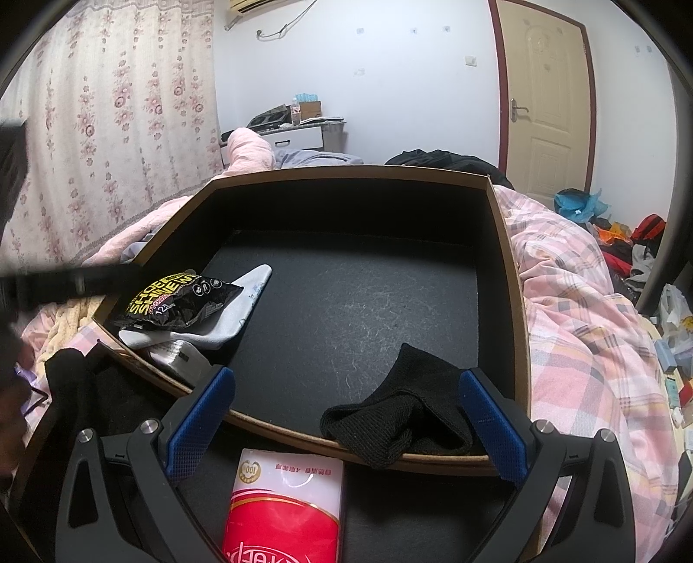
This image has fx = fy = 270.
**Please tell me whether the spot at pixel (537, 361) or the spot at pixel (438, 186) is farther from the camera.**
the spot at pixel (438, 186)

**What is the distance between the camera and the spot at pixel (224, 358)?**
roughly 0.212 m

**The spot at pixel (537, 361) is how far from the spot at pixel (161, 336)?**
roughly 0.278 m

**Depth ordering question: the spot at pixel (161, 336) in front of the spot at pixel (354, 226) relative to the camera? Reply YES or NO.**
YES

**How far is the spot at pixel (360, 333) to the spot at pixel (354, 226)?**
roughly 0.130 m

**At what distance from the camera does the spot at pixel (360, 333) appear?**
roughly 0.213 m

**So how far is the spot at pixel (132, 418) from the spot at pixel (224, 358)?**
roughly 0.103 m

